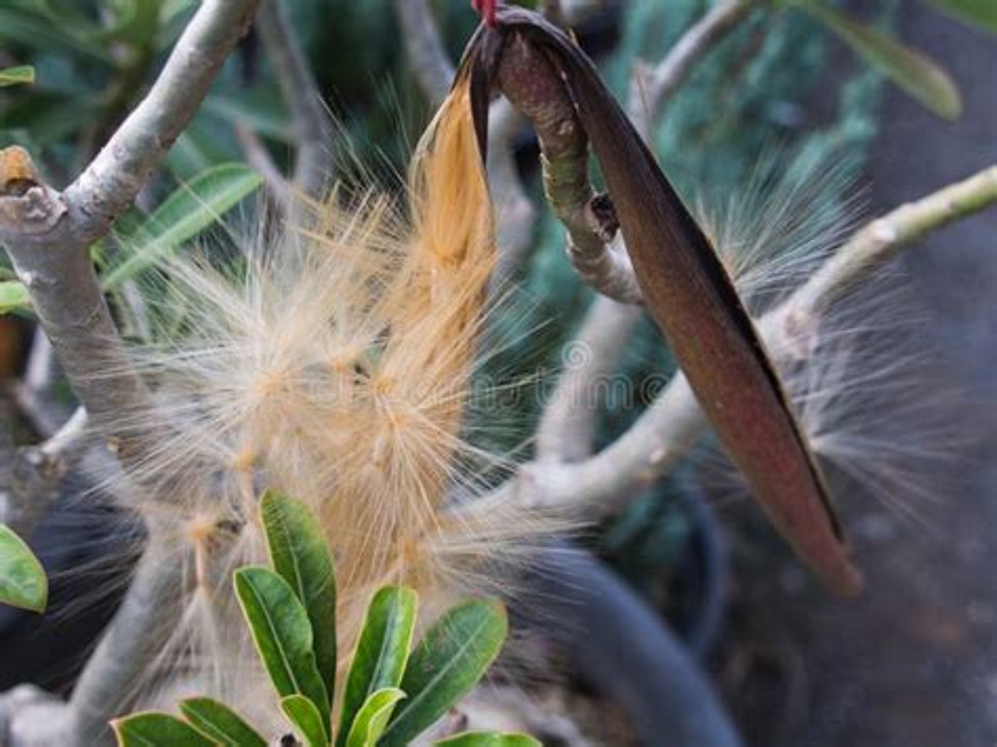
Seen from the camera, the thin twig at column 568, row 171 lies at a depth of 46.0 centimeters.
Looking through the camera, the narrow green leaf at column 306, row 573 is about 50.1 centimeters away.
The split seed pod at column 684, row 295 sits 47.4 centimeters from the camera.
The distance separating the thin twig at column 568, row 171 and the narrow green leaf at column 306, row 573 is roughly 13.5 centimeters.
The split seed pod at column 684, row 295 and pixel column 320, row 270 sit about 11.4 centimeters from each other.
